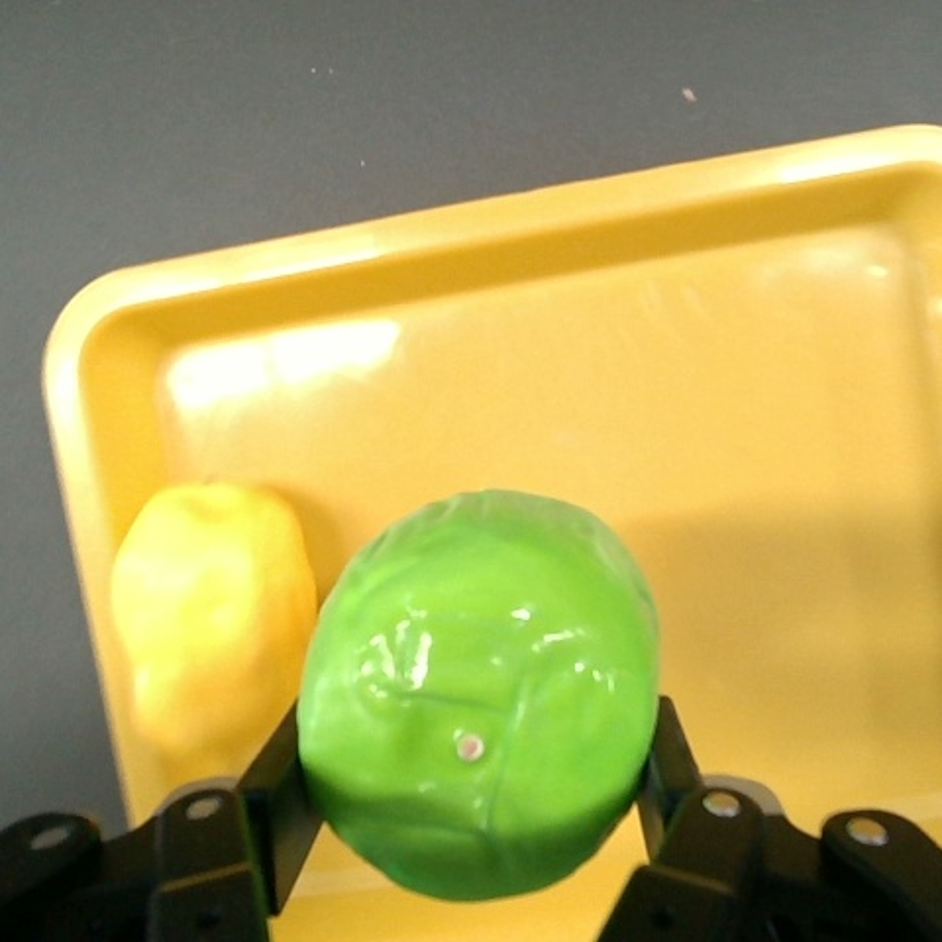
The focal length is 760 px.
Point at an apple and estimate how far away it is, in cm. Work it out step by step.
Pixel: (475, 689)
Edge pixels: (443, 900), (515, 494)
Size in the image = √((515 − 443)² + (900 − 494)²) = 412 px
Real size ≈ 6.9 cm
Depth = focal length × real size ÷ size in the image = 760 × 6.9 ÷ 412 = 12.7 cm
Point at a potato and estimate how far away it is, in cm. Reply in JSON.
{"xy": [207, 611], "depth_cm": 23.2}
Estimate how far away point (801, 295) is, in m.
0.271
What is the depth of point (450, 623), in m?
0.119
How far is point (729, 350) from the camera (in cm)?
27.3
